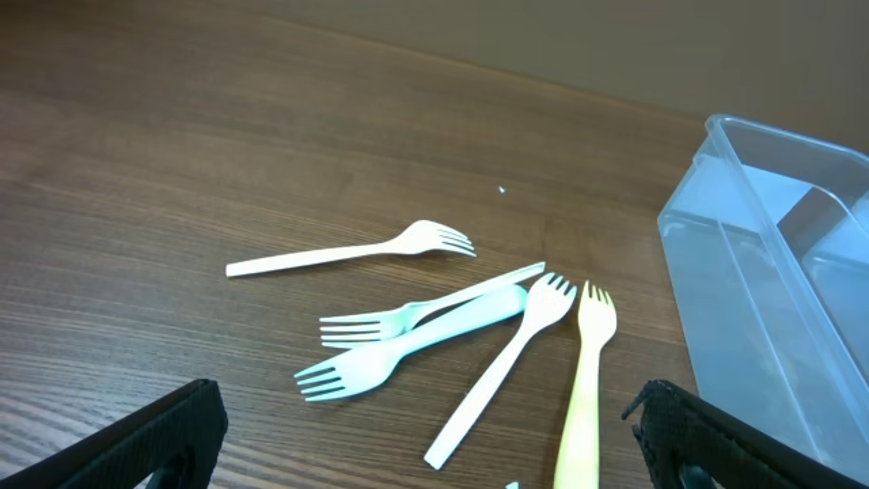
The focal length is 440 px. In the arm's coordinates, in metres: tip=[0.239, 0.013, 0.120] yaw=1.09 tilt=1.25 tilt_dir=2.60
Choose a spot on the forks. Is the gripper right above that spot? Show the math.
Forks: at (427, 329)
Spot straight below the gripper: below the image
Error right in the image: about 0.019 m
Error up in the image: about 0.107 m
Image right, in the arm's axes = (cos(yaw), sin(yaw)) = (cos(1.09), sin(1.09)) = (0.462, 0.887)
Image up, in the arm's axes = (-sin(yaw), cos(yaw)) = (-0.887, 0.462)
Move = error right * image right + error up * image up = 0.019 * (0.462, 0.887) + 0.107 * (-0.887, 0.462) = (-0.086, 0.066) m
New position = tip + move = (0.239, 0.013) + (-0.086, 0.066) = (0.153, 0.079) m
Distance to move = sqrt((-0.086)^2 + 0.066^2) = 0.108 m
Lined up (within 0.02 m)? 0.108 >= 0.02, so no
